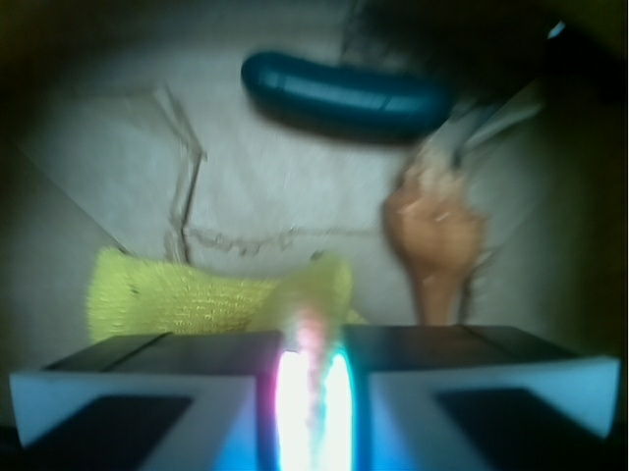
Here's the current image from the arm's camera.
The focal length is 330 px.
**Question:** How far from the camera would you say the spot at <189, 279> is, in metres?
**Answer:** 0.110 metres

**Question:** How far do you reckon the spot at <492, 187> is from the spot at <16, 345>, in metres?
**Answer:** 0.196 metres

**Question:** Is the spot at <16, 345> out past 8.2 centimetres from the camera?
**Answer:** yep

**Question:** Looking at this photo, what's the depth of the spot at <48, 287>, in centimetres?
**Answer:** 11.6 centimetres

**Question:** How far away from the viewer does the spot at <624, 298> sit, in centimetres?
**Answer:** 12.1 centimetres

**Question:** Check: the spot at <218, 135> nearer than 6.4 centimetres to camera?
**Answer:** nope

